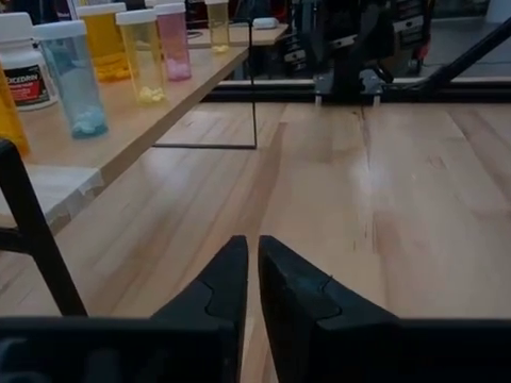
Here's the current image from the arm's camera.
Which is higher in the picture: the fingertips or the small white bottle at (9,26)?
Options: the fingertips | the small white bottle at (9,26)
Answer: the small white bottle at (9,26)
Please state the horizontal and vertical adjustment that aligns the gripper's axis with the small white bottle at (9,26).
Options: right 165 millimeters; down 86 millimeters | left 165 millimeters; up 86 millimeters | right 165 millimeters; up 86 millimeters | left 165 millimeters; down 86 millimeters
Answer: left 165 millimeters; up 86 millimeters
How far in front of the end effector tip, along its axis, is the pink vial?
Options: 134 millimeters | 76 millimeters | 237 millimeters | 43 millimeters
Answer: 237 millimeters
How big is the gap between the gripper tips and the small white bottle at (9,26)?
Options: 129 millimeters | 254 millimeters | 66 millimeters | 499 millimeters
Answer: 254 millimeters
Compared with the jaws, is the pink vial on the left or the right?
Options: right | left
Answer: left
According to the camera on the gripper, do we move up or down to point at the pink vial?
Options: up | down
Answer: up
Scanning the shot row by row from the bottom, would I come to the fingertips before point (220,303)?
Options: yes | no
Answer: no
